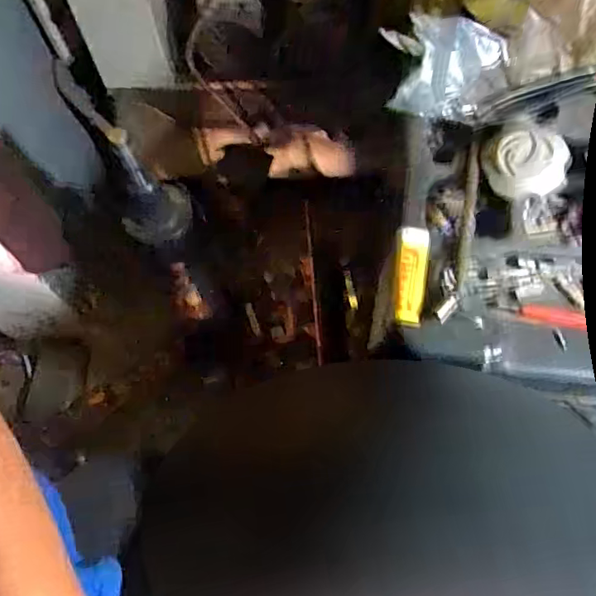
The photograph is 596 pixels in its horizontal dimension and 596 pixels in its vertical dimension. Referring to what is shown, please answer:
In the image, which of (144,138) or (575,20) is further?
(144,138)

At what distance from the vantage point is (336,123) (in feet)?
4.257

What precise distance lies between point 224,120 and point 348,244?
435 millimetres

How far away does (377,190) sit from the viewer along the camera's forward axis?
4.509 ft

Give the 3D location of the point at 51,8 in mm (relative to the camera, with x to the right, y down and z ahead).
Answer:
(-485, -570, 1080)

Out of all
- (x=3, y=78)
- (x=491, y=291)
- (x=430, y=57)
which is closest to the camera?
(x=491, y=291)

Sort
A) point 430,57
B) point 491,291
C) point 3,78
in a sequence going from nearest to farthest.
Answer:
point 491,291 → point 430,57 → point 3,78

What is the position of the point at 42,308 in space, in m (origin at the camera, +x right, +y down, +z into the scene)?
(-0.582, 0.024, 1.250)

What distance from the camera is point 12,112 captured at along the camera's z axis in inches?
47.73

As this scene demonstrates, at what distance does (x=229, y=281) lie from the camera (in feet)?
4.486

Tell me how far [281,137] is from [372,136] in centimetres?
21.8

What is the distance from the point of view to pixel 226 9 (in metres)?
1.071

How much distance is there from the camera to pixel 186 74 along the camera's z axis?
3.906 ft

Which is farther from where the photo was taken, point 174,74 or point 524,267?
point 174,74

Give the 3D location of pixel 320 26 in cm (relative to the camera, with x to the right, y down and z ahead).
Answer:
(4.8, -57.0, 115.3)

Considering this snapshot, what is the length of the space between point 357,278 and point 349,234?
4.65 inches

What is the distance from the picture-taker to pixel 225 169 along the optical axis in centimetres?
134.3

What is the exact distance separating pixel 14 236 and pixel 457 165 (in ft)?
3.111

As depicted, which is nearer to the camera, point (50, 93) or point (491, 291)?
point (491, 291)

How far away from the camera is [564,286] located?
555 mm

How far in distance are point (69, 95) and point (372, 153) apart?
70.5 cm

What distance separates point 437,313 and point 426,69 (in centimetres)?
29.8

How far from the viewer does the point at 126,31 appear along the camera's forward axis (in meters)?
1.103
